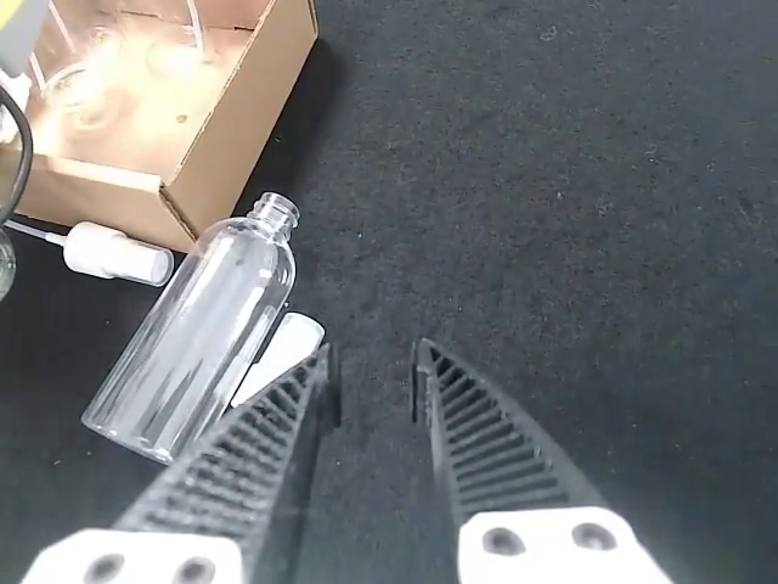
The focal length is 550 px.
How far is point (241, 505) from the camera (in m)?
0.09
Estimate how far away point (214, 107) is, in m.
0.20
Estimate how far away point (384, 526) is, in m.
0.18
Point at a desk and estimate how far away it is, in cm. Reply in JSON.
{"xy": [584, 183], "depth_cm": 23.3}
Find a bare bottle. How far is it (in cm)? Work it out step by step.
Pixel: (196, 335)
Opposite edges: (130, 448), (290, 202)
Size in pixels = √((290 − 130)² + (448 − 202)²) = 293 px
Physical size ≈ 10.1 cm
Distance from the camera = focal length × physical size / size in pixels = 550 × 10.1 / 293 = 19.0 cm
